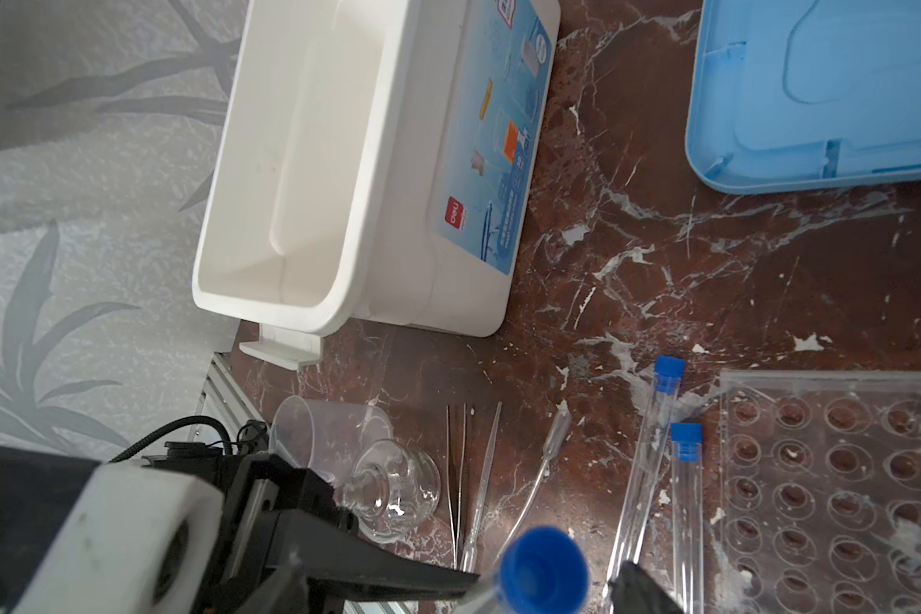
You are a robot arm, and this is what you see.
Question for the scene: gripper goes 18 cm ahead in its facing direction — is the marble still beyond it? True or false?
false
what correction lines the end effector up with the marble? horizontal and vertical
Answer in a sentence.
Along its own axes, the gripper should go toward the marble by 21 cm to the right and 3 cm up.
